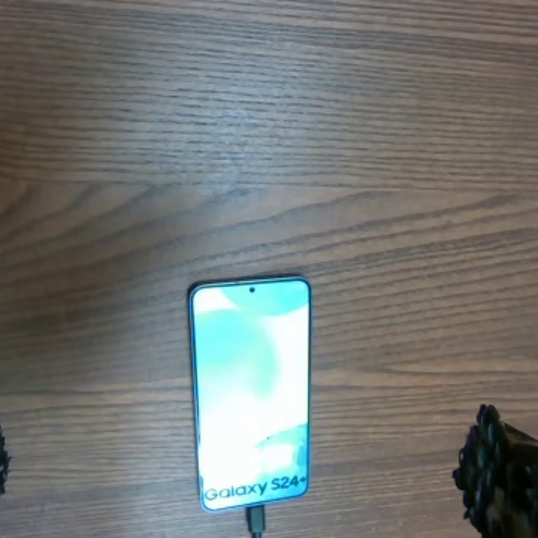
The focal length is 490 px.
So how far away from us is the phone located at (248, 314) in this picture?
Close to 12 in.
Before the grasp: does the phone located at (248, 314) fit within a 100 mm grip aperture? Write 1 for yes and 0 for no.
1
